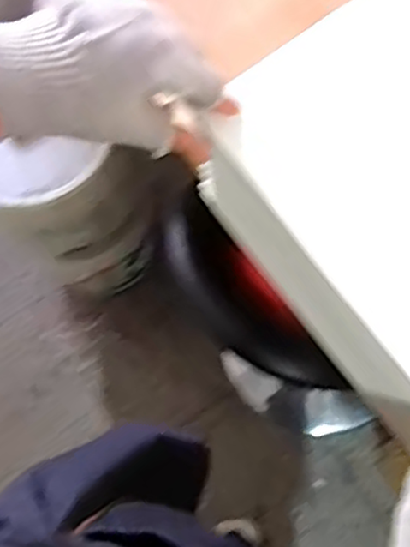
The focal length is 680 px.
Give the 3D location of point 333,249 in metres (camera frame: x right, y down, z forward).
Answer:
(0.083, -0.015, 0.433)

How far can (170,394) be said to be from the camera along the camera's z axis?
140.3 centimetres

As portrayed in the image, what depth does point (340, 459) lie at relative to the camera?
51.14 inches

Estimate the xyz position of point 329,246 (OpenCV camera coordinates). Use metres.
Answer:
(0.081, -0.018, 0.434)

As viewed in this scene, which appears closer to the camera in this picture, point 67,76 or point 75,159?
point 67,76

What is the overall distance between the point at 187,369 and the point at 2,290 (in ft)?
1.354

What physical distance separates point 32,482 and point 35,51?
0.321 m

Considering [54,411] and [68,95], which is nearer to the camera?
[68,95]

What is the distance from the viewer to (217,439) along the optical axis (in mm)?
1368

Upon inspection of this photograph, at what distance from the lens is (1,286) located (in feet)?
4.847

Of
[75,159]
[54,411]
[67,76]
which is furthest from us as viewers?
[54,411]

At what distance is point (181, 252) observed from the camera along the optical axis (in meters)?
0.809

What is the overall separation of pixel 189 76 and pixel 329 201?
0.409 ft

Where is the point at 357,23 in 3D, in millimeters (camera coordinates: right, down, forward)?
(105, -173, 456)

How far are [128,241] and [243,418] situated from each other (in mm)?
417

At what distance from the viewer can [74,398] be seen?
1.415 meters

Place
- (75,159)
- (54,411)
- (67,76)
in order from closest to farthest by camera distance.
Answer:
(67,76) < (75,159) < (54,411)

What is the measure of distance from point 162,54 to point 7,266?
117.0 centimetres

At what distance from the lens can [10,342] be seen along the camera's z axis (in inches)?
57.07

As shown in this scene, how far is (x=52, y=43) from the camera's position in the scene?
14.45 inches

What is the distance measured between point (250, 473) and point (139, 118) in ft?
3.479

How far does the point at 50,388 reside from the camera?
1.417 m

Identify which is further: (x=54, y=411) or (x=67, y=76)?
(x=54, y=411)
